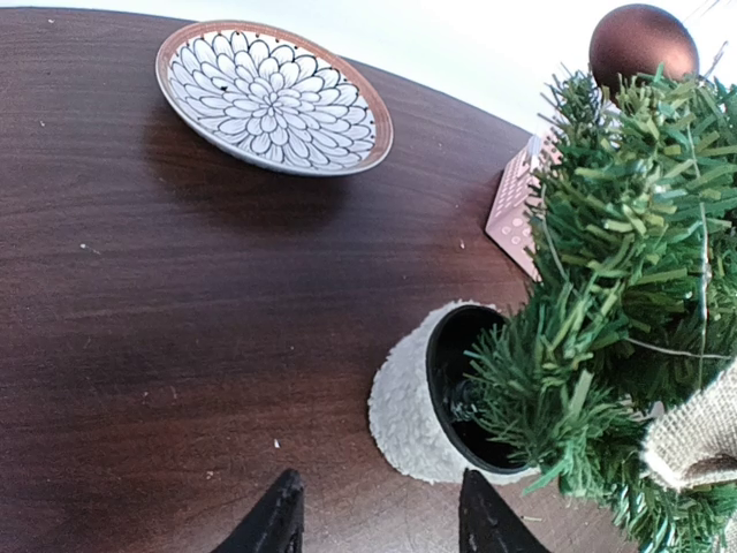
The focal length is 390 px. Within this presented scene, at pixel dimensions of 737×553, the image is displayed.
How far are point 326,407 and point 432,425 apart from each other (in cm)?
6.9

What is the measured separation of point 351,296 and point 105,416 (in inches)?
6.65

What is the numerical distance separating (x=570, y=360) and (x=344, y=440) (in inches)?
6.38

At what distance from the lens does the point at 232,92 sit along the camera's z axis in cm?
27.7

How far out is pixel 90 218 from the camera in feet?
0.590

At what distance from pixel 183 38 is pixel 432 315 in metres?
0.287

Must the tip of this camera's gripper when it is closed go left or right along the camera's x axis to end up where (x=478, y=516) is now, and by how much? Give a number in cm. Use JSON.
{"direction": "right", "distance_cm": 2.0}

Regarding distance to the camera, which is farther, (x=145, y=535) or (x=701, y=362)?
(x=145, y=535)

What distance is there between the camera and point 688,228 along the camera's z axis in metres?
0.065

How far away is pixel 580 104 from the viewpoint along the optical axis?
0.116 metres

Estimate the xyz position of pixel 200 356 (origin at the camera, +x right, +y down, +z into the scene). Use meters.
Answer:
(-0.092, 0.035, 0.186)

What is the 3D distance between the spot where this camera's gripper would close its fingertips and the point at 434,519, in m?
0.152

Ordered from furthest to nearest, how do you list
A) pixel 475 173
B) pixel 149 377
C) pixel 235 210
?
1. pixel 475 173
2. pixel 235 210
3. pixel 149 377

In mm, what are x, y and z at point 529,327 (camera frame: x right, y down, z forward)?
(38, 10, 92)

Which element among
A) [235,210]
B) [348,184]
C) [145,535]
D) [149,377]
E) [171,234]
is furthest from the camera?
[348,184]

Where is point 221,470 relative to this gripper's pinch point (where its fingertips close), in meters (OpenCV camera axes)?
(-0.077, 0.035, 0.071)

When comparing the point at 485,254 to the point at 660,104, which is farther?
the point at 485,254

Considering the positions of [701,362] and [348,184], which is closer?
[701,362]

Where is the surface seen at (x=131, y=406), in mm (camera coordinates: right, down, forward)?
(-118, 56, 154)

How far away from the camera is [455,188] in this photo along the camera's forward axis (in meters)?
0.409

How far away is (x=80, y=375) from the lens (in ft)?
0.475

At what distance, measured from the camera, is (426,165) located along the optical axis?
40.0 centimetres

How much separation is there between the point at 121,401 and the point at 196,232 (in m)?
0.110

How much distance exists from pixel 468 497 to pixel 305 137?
0.289 meters

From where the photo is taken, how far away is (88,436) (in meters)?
0.135

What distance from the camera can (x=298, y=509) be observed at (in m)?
0.087

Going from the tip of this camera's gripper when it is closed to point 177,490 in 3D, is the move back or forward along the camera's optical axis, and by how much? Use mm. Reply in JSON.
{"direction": "forward", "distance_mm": 55}
